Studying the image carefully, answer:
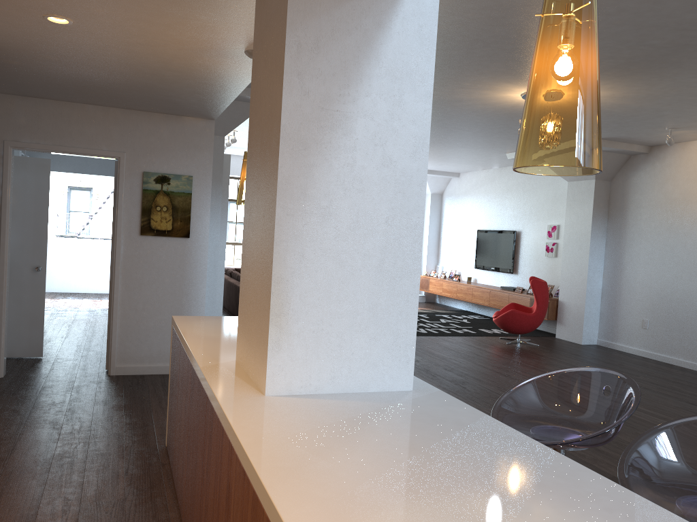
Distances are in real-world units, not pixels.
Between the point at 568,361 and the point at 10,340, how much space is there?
21.4 feet

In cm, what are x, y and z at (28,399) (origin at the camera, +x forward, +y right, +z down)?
(478, -253, 110)

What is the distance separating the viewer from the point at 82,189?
86.4 feet

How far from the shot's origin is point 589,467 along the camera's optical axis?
4.08 metres

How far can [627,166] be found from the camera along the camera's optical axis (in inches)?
354

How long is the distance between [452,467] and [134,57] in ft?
10.8

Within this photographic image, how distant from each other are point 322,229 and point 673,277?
7.45 m

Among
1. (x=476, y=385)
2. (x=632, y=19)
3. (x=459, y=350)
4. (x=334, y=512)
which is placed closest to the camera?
(x=334, y=512)

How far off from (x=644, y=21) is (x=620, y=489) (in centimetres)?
349

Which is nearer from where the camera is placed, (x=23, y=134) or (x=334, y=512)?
(x=334, y=512)

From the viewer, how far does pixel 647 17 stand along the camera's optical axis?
3900 mm

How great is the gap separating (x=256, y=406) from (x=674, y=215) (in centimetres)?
784

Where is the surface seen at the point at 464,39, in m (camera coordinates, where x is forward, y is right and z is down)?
(4.54, 0.87, -1.67)

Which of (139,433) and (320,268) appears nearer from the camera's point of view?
(320,268)

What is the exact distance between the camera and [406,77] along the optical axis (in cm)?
232

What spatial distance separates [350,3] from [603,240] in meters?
8.13

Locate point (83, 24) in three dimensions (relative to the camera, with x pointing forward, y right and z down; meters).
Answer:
(3.22, -1.42, -1.27)

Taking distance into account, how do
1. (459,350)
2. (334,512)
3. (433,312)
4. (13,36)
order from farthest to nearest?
(433,312) → (459,350) → (13,36) → (334,512)

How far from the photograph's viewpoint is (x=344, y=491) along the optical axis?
1.43m

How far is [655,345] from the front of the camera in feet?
27.5

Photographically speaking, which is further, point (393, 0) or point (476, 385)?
point (476, 385)

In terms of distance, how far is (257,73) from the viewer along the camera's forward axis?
102 inches

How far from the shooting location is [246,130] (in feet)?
30.8
